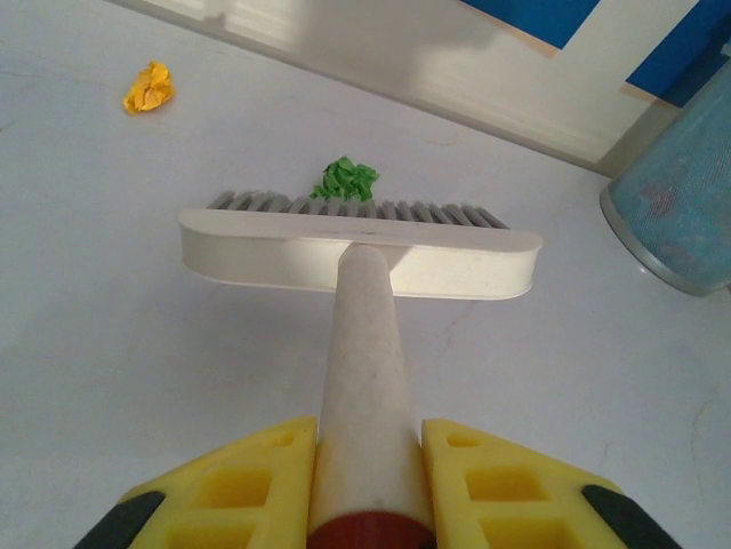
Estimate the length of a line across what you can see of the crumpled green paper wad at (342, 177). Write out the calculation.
True span: about 4.8 cm
Edge pixels: (322, 176), (376, 180)
Apparent span = sqrt((376 - 322)^2 + (180 - 176)^2) = 54 px
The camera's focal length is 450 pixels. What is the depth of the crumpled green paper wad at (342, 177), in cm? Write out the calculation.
Distance = focal length * true span / apparent span = 450 * 4.8 / 54 = 40.0 cm
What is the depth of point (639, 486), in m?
0.37
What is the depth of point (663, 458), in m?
0.40
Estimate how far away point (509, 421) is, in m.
0.35
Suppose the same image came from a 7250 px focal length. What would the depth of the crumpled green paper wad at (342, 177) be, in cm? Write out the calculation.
Distance = focal length * true span / apparent span = 7250 * 4.8 / 54 = 644.4 cm
